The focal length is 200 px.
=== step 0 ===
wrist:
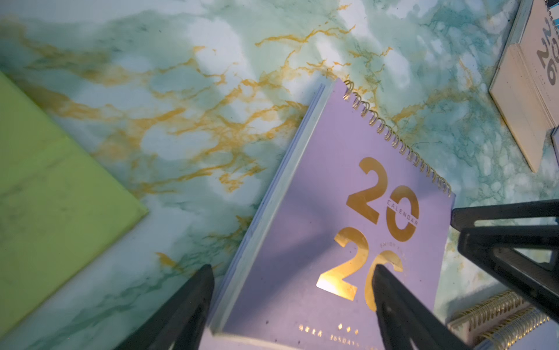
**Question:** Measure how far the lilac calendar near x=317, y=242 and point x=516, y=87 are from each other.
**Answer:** Roughly 0.344 meters in a straight line.

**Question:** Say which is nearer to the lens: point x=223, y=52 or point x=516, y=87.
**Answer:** Point x=223, y=52, it seems.

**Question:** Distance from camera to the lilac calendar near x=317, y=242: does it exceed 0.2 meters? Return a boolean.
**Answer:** false

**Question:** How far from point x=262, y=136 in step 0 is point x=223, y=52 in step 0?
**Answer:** Straight line: 0.047 meters.

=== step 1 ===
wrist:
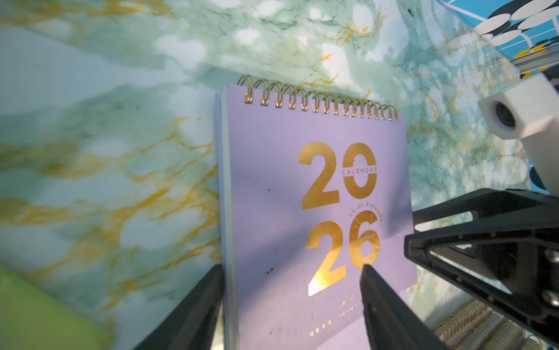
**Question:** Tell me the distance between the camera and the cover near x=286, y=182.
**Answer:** Roughly 0.109 meters from the viewpoint.

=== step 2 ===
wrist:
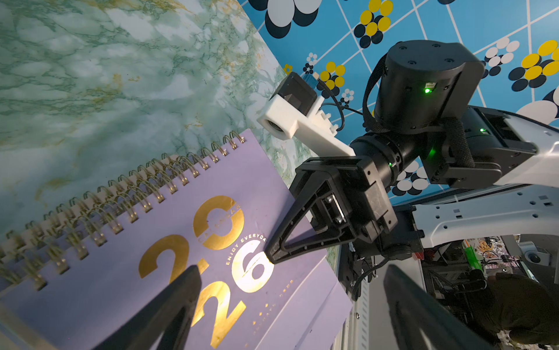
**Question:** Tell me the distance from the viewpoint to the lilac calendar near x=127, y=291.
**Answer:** The lilac calendar near x=127, y=291 sits about 0.119 meters away.

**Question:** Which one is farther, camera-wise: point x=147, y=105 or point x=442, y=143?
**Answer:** It's point x=147, y=105.

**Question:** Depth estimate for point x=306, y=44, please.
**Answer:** Its depth is about 0.577 meters.

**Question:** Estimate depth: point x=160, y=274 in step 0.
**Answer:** The camera is 0.090 meters from point x=160, y=274 in step 0.

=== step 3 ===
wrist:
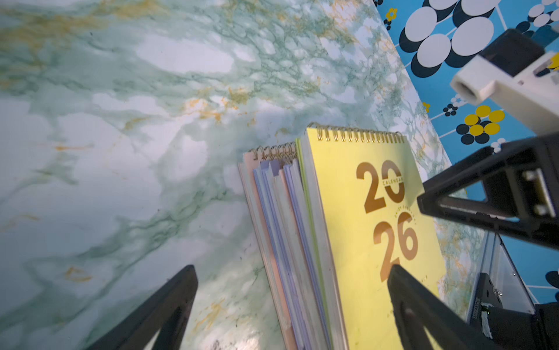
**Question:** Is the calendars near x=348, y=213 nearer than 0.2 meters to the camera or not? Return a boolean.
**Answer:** true

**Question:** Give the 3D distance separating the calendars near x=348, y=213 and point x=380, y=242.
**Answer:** The distance is about 0.040 meters.

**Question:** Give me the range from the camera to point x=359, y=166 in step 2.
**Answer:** I'd say 0.155 meters.

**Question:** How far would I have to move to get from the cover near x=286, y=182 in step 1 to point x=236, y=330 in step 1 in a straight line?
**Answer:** 0.070 meters or so.

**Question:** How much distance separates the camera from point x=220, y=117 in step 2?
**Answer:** Around 0.308 meters.

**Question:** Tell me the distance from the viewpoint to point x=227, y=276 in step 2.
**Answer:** It's 0.148 meters away.

